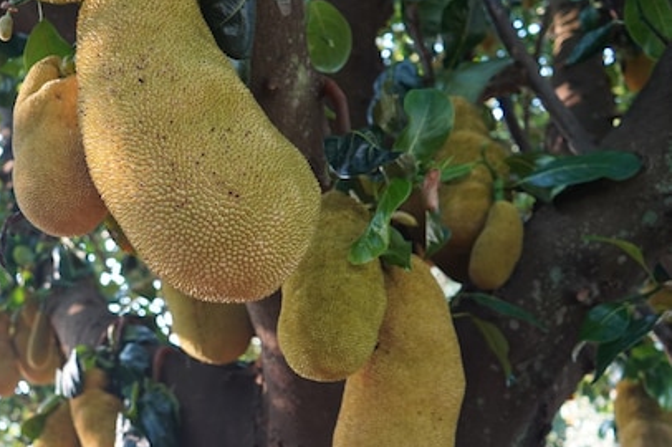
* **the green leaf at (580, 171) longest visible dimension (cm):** 19
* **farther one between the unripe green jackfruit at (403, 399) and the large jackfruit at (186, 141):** unripe green jackfruit
